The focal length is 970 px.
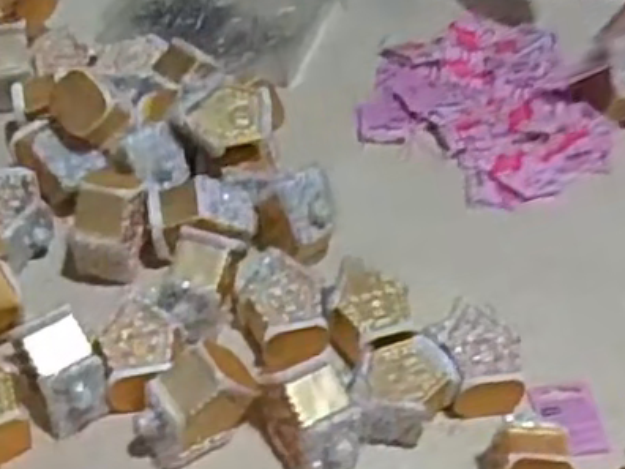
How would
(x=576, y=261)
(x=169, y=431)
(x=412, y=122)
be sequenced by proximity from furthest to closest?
(x=412, y=122)
(x=576, y=261)
(x=169, y=431)

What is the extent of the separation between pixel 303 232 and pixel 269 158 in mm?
100

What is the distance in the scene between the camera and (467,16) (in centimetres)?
104.5

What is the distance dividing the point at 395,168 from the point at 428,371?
259 mm

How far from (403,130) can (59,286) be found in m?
0.349

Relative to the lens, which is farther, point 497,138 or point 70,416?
point 497,138

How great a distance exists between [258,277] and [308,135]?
0.210 m

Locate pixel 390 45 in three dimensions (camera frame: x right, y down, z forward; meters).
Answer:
(0.081, -0.196, 1.011)

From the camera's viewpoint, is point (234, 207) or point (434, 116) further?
point (434, 116)

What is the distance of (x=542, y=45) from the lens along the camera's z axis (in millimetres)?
1004

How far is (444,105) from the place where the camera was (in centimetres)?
94.0

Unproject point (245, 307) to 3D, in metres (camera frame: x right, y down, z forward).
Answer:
(-0.051, 0.055, 0.740)

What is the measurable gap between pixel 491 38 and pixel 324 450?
0.540 metres

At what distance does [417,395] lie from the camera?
680 mm

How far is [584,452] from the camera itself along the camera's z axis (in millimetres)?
705

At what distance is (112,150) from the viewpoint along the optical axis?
831 mm

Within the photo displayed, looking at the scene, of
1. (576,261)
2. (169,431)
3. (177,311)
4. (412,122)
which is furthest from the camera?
(412,122)

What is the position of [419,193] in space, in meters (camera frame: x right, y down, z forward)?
(0.096, -0.037, 0.882)

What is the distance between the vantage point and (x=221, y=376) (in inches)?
25.29

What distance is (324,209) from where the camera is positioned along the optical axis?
783 millimetres

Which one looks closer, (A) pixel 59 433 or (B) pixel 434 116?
(A) pixel 59 433

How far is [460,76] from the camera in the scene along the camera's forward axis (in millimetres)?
970

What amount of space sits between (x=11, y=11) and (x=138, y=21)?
0.133 m
